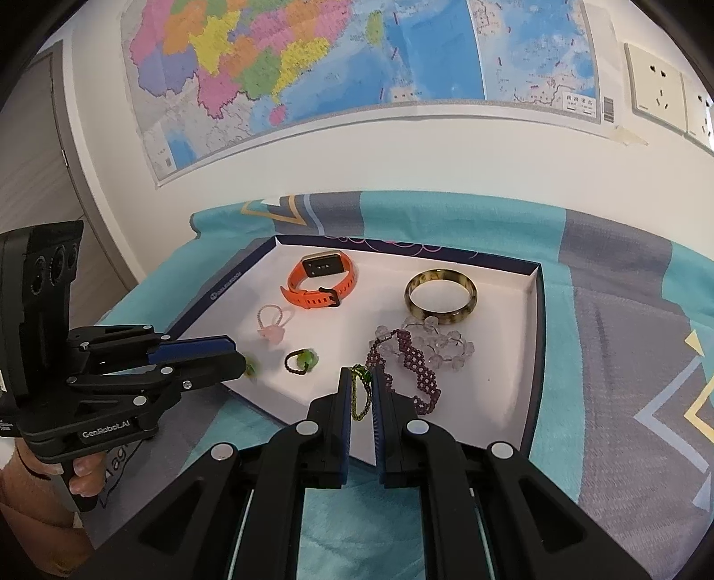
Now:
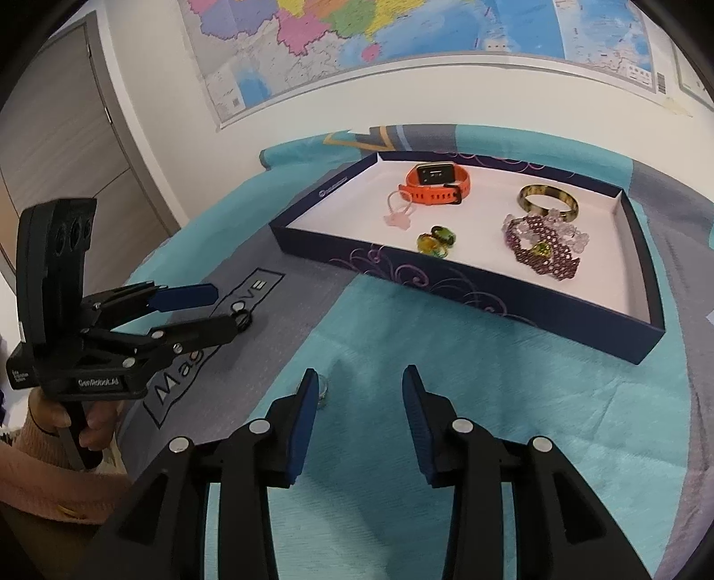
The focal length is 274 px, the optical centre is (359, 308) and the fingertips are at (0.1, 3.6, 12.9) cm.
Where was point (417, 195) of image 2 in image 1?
[294, 300]
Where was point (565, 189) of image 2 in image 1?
[465, 273]
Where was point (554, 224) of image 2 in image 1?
[431, 335]
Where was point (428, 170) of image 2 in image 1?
[314, 263]
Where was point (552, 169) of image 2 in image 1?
[451, 250]
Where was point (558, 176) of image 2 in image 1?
[457, 258]
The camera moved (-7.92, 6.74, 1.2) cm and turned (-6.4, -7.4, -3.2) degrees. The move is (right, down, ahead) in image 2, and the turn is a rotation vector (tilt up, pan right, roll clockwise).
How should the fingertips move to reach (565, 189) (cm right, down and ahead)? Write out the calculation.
In image 1: (465, 273)
Lens distortion: too large to triangulate
Depth: about 19.5 cm
Right of the camera: about 20.4 cm
Down from the camera: about -11.7 cm
From the fingertips = (right, down, depth) - fingertips = (20.4, -11.7, 19.5) - (0.1, 3.6, 12.9) = (20.3, -15.3, 6.6) cm
Between the fingers? no
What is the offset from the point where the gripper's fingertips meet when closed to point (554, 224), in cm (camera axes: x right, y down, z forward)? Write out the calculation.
In image 1: (431, 335)
Lens distortion: too large to triangulate
Depth: about 15.9 cm
Right of the camera: about 14.5 cm
Down from the camera: about -6.2 cm
From the fingertips = (right, down, depth) - fingertips = (14.5, -6.2, 15.9) - (0.1, 3.6, 12.9) = (14.4, -9.8, 3.0) cm
Between the fingers? no
